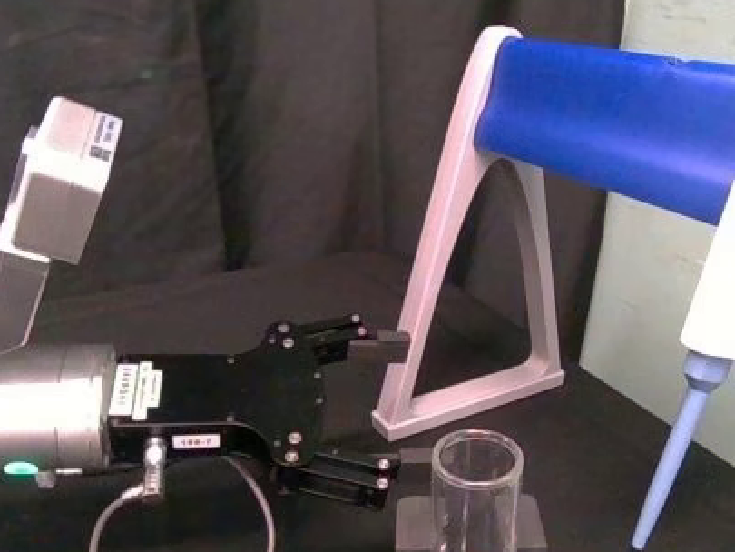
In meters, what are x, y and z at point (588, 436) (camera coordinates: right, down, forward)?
(0.164, 0.119, 0.517)

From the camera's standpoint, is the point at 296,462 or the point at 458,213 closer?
the point at 296,462

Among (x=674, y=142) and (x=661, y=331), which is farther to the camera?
(x=661, y=331)

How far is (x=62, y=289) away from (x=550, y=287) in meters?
0.50

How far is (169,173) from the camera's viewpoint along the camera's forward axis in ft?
2.42

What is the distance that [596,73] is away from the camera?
14.65 inches

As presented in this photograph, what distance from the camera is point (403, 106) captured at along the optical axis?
0.81 meters

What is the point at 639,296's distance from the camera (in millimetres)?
915

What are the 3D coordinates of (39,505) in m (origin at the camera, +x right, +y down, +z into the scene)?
(-0.201, 0.141, 0.449)

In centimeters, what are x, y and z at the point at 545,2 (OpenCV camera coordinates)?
(20.5, -31.5, 81.2)

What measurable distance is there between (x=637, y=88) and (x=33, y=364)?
0.31 meters

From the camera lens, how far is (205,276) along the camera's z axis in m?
0.78

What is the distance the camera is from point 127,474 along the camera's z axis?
0.47 meters

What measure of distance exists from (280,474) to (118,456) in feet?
0.24

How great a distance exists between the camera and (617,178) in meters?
0.36

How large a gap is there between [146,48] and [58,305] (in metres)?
0.27

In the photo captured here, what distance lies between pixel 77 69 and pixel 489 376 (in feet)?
1.50

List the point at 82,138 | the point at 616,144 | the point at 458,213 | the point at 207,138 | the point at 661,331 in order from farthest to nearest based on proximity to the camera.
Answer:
the point at 661,331 > the point at 207,138 > the point at 458,213 > the point at 616,144 > the point at 82,138

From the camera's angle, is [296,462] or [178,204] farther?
[178,204]

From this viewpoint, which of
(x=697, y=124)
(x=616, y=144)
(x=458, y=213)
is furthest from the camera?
(x=458, y=213)

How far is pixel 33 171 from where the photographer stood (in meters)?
0.23

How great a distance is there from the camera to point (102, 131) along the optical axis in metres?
0.25

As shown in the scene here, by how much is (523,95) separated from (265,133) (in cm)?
41.1
